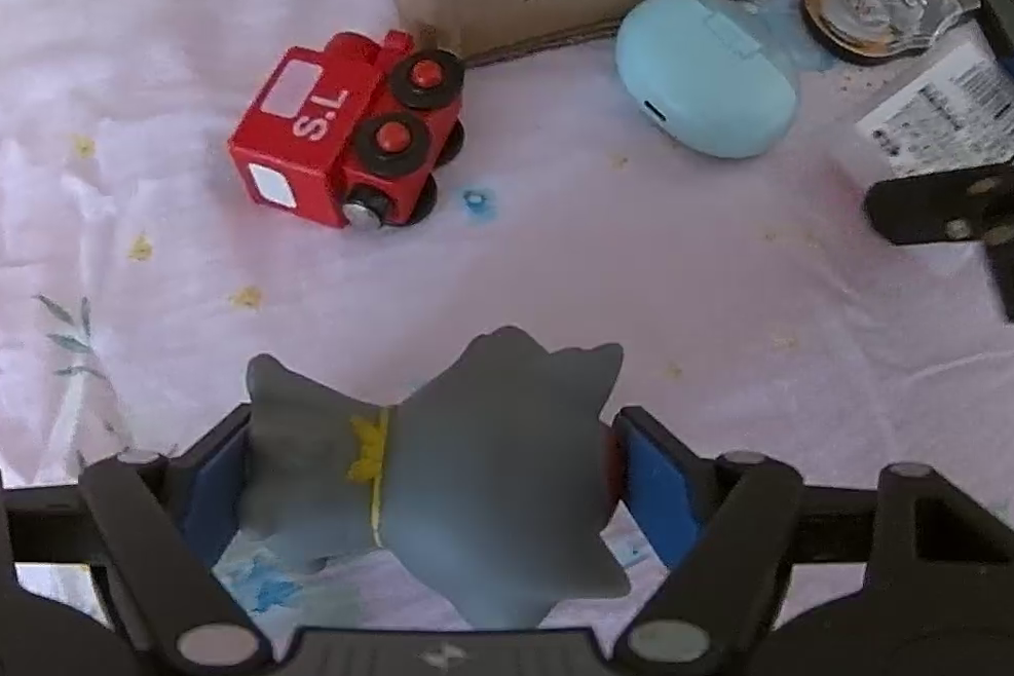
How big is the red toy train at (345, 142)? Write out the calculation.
Physical size ≈ 5.5 cm
Edge pixels: (311, 220), (395, 30)
Size in pixels = √((395 − 311)² + (220 − 30)²) = 208 px
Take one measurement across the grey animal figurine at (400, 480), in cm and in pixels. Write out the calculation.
Physical size ≈ 6.4 cm
Edge pixels: (247, 485), (616, 475)
Size in pixels = √((616 − 247)² + (485 − 475)²) = 369 px
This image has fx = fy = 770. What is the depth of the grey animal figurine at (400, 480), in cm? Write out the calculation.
Distance = focal length × physical size / size in pixels = 770 × 6.4 / 369 = 13.4 cm
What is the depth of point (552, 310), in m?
0.191
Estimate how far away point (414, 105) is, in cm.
18.6
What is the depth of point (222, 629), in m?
0.062
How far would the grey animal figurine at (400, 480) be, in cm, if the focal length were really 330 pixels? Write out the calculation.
Distance = focal length × physical size / size in pixels = 330 × 6.4 / 369 = 5.7 cm
